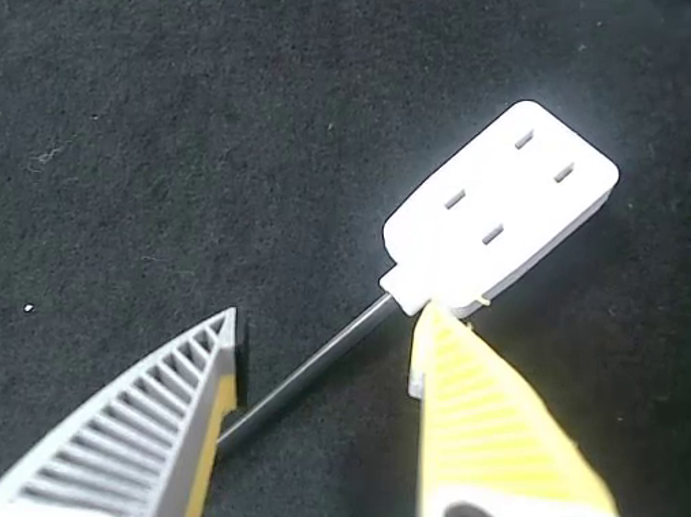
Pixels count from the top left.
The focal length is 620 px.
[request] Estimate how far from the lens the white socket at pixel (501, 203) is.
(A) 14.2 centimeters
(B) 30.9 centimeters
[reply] A
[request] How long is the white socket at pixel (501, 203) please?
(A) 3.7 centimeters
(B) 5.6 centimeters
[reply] B
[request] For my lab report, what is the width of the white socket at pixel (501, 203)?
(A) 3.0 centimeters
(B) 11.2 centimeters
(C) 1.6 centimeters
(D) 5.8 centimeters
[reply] A
